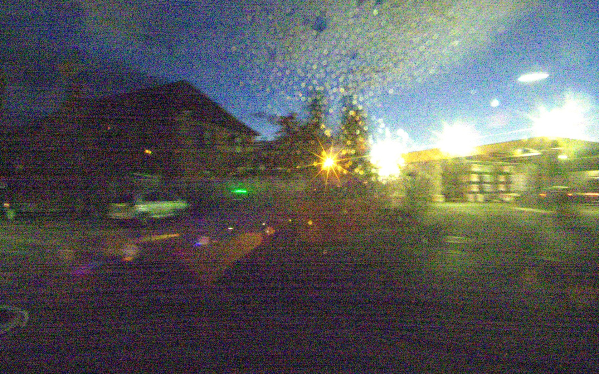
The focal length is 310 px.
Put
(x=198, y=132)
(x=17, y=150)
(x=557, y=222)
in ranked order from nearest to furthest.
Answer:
(x=557, y=222)
(x=198, y=132)
(x=17, y=150)

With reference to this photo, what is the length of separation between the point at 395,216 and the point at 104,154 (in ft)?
71.6

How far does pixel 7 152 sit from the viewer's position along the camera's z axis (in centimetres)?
2918

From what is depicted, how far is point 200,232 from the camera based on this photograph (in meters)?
11.7

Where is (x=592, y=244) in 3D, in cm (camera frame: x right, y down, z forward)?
(770, 132, 807)

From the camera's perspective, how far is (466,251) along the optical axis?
7900 millimetres

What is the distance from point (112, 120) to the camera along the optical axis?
23017mm

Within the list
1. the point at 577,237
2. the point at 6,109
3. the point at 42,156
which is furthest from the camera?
the point at 6,109

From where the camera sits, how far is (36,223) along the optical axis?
16.6 metres

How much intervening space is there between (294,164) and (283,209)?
10.4 meters

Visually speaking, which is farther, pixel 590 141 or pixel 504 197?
pixel 504 197

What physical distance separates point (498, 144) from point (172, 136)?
144 ft

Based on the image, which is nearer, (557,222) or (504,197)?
(557,222)

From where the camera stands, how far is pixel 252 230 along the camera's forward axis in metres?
11.9

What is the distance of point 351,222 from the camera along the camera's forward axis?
10.5 meters

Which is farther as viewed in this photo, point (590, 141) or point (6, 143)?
point (590, 141)

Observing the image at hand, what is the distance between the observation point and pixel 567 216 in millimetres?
12842

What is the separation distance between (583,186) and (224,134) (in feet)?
160

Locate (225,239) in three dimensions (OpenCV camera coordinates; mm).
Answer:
(-2495, 1497, 10208)

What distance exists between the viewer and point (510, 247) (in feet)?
26.4

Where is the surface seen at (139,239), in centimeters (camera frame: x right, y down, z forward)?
(-552, 155, 1055)

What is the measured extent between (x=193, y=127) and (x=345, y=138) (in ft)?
48.0

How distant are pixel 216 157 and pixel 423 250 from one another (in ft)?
64.0
